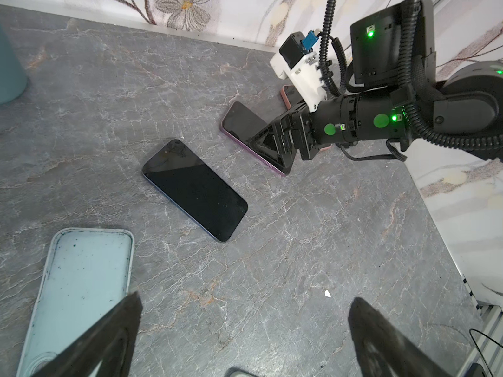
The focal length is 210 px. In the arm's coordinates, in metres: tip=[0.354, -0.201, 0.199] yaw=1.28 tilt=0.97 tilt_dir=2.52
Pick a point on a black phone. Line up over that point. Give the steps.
Black phone: at (175, 170)
Where the gripper would land: (173, 295)
Gap right in the image ≈ -0.019 m
Gap up in the image ≈ 0.146 m
Image right, in the arm's axes = (cos(yaw), sin(yaw)) = (cos(1.28), sin(1.28)) = (0.287, 0.958)
Image up, in the arm's axes = (-sin(yaw), cos(yaw)) = (-0.958, 0.287)
Move = gap right × image right + gap up × image up = -0.019 × (0.287, 0.958) + 0.146 × (-0.958, 0.287) = (-0.145, 0.024) m
Goal = tip + move = (0.354, -0.201) + (-0.145, 0.024) = (0.209, -0.177) m
Distance to move = √((-0.145)² + 0.024²) = 0.147 m
Lined up to begin with (within 0.02 m)? 0.147 ≥ 0.02, so no
